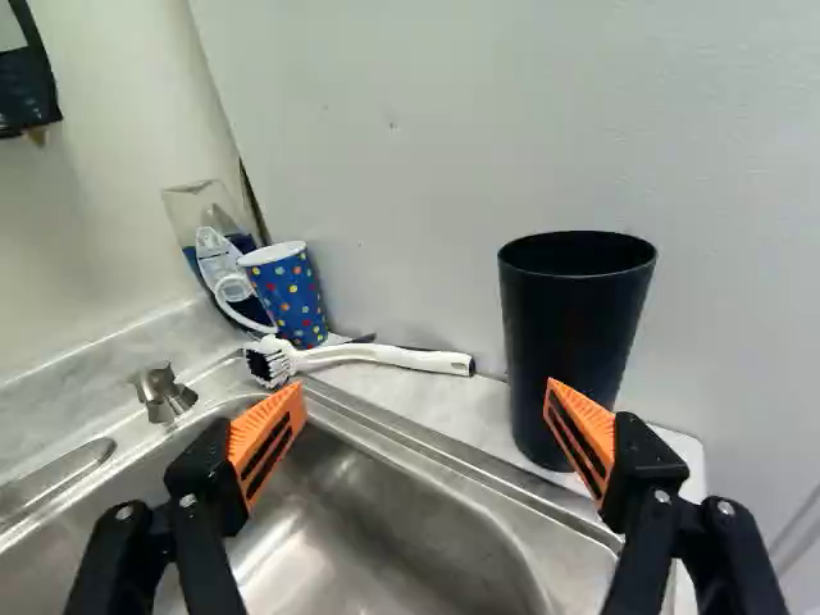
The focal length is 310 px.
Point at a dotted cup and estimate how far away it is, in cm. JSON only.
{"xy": [285, 295], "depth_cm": 39.6}
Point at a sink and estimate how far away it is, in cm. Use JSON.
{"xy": [373, 540], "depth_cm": 36.7}
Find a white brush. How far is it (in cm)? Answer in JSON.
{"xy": [386, 358], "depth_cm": 38.0}
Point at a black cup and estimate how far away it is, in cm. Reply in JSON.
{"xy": [570, 322], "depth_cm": 16.7}
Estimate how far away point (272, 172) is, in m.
0.402
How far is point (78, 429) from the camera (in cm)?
35.6
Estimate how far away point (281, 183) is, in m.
0.402
